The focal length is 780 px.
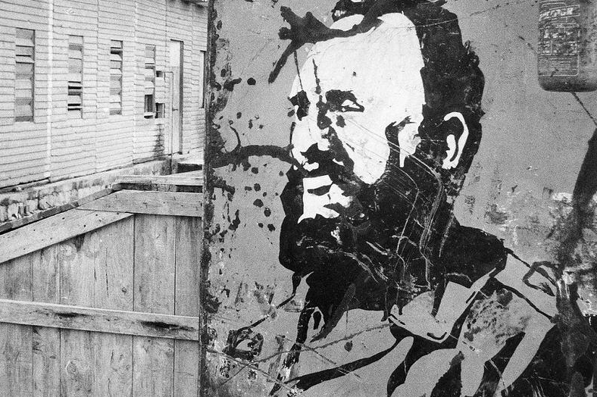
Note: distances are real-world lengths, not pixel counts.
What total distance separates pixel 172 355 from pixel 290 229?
3.98 ft

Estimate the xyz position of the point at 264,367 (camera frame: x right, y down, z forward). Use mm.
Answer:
(-159, 768, 3590)

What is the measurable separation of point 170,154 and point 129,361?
1565 centimetres

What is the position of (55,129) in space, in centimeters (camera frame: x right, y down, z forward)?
(-454, -128, 1426)

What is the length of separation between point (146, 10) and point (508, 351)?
15739 mm

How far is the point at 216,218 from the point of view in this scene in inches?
143

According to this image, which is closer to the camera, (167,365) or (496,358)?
(496,358)

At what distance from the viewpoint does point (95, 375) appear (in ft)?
14.3

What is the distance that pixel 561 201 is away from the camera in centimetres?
312

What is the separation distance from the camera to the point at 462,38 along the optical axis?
3.20m

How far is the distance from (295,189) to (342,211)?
0.23m

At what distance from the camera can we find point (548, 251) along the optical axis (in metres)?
3.14

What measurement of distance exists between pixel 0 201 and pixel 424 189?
1030 centimetres

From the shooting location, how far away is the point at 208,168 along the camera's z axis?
3.62 meters

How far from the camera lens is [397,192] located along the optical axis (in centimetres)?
332

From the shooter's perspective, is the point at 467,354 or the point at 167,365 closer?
the point at 467,354

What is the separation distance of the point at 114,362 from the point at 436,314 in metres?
1.95

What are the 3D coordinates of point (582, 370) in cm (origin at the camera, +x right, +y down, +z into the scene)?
(110, 66, 312)

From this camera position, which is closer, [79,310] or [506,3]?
[506,3]

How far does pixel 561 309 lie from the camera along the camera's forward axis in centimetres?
314

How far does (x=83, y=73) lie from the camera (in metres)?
15.0
